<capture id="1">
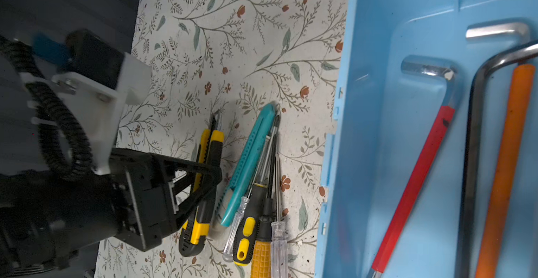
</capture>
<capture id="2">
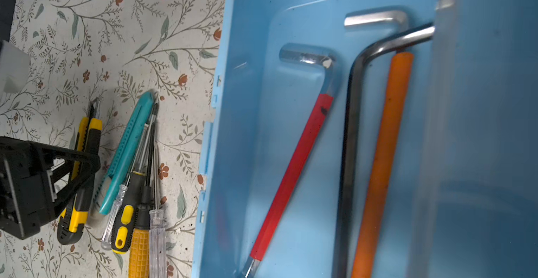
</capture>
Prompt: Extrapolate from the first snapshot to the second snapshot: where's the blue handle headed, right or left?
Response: left

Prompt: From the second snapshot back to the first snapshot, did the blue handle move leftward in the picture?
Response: no

